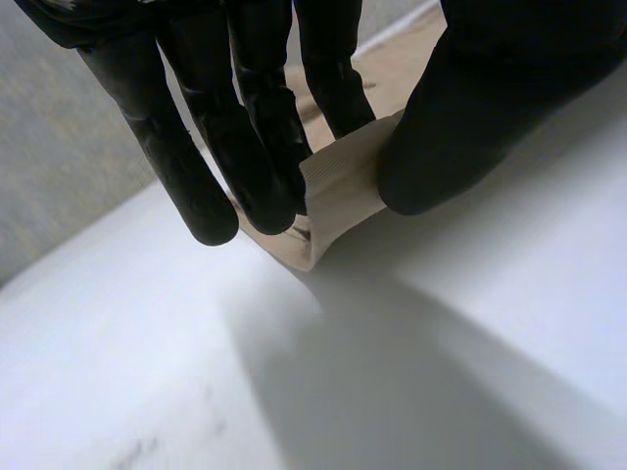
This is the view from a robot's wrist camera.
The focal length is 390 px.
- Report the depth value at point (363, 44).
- 763mm.
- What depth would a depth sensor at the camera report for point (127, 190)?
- 675mm.
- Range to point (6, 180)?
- 598mm.
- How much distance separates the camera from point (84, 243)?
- 607mm.
